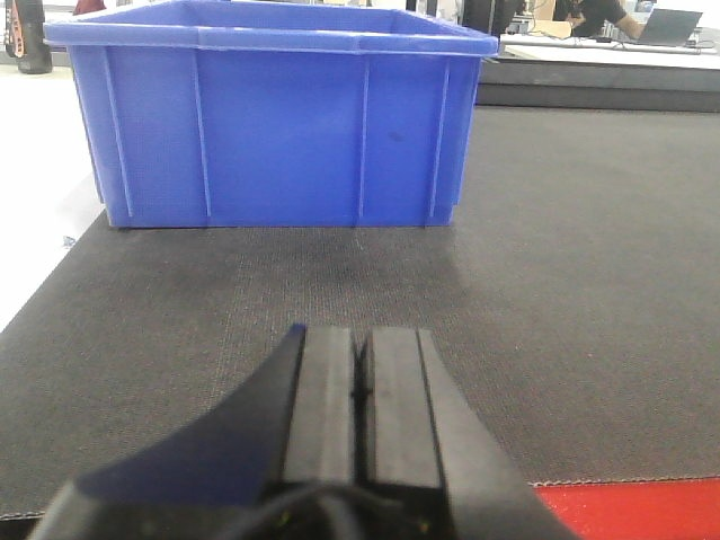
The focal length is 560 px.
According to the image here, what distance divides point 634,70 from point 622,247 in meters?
0.718

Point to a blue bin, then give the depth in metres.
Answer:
(272, 124), 0.453 metres

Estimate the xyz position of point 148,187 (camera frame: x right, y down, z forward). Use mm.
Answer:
(-178, -69, 464)

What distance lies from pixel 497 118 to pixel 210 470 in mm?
970

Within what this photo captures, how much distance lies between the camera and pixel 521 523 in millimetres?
67

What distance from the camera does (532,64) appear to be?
1041mm

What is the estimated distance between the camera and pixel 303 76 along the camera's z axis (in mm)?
435

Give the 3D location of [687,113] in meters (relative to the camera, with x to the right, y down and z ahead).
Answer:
(0.632, -0.303, 1.085)

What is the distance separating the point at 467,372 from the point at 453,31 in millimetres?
345

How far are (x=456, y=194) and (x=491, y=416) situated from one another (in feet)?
0.863

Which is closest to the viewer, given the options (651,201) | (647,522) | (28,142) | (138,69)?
(647,522)

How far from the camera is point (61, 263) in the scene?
0.420 metres

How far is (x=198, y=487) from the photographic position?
2.54 inches

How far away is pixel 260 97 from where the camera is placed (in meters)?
0.439

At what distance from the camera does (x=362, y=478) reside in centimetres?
7.8

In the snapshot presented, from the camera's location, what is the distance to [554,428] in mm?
297

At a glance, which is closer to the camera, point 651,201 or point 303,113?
point 303,113

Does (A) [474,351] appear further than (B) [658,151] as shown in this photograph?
No
